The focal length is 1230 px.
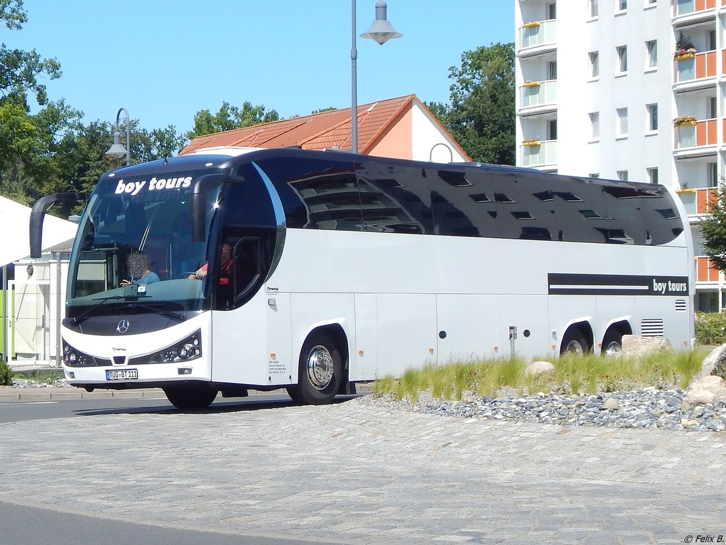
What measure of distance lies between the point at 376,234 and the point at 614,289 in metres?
6.61

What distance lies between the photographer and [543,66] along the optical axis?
233 ft

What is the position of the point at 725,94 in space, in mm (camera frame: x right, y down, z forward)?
(17564, -8613, 59750)

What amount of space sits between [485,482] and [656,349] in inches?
404

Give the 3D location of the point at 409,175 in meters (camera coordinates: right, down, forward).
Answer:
(0.76, -1.59, 20.12)

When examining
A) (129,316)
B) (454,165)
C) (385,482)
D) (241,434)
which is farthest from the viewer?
(454,165)

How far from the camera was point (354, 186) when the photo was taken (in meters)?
19.0

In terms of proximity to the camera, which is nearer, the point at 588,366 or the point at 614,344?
the point at 588,366

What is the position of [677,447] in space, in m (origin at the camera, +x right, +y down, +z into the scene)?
(2.61, 1.45, 10.20)

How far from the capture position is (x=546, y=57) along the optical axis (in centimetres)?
7012

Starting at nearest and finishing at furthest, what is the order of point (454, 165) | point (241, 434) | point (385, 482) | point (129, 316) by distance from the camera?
point (385, 482) < point (241, 434) < point (129, 316) < point (454, 165)

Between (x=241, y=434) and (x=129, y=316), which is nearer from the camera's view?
(x=241, y=434)

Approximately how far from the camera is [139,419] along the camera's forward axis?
16.5 meters

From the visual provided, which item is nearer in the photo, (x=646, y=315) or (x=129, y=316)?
(x=129, y=316)

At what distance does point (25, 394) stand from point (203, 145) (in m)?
51.5

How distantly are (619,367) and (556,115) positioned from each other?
177 ft

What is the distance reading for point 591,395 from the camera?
13.6 meters

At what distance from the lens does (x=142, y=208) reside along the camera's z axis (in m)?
17.2

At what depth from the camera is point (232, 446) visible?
1291 cm

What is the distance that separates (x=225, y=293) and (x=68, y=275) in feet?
8.61

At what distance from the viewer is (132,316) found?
16.8 meters

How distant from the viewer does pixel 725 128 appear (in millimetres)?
59031

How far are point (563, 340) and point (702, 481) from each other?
1339cm
